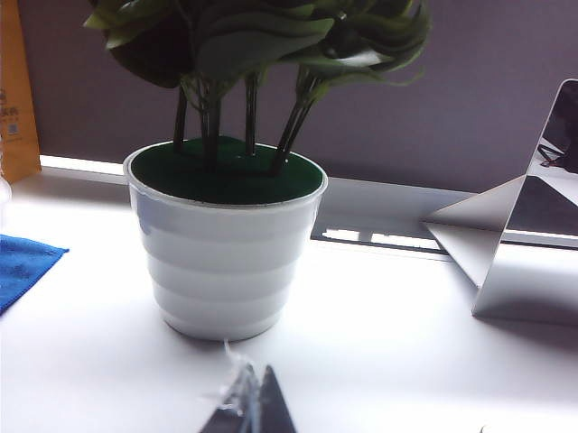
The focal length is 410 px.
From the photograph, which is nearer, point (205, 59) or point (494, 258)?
point (205, 59)

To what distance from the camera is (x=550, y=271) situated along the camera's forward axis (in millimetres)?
366

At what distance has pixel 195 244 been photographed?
0.931 feet

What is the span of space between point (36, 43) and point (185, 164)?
1.237 ft

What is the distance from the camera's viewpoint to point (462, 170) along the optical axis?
0.60 metres

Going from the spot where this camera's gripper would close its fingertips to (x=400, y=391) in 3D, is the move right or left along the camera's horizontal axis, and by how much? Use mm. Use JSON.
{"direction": "right", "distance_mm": 88}

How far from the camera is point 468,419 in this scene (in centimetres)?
29.6

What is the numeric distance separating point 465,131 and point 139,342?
48.7 centimetres

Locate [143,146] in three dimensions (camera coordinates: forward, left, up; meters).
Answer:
(0.607, 0.227, 0.105)

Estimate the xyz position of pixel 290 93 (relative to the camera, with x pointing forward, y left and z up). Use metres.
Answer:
(0.537, 0.008, 0.163)

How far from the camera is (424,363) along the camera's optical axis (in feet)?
1.12

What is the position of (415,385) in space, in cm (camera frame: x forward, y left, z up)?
(32.0, -9.2, -13.1)

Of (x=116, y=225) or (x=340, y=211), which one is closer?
(x=116, y=225)

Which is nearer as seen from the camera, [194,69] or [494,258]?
[194,69]

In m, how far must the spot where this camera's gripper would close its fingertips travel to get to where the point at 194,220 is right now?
0.19

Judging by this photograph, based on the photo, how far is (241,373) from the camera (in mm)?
312

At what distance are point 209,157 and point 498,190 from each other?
285 mm

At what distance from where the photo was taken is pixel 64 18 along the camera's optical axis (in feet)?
1.74

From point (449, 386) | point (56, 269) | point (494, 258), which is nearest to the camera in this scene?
point (449, 386)

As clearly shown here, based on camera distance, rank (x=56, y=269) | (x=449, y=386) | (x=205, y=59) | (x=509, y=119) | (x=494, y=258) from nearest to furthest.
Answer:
1. (x=205, y=59)
2. (x=449, y=386)
3. (x=494, y=258)
4. (x=56, y=269)
5. (x=509, y=119)

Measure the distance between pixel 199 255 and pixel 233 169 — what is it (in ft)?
0.27

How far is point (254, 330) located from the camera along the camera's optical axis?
34.2 cm

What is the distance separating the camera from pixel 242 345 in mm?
339

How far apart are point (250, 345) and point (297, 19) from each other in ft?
0.82

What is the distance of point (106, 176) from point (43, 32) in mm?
202

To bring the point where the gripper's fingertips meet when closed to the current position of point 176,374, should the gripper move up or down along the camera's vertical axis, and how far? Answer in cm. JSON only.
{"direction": "down", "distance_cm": 7.9}

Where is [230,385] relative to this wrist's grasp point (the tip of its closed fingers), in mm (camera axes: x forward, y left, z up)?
(206, 39, -85)
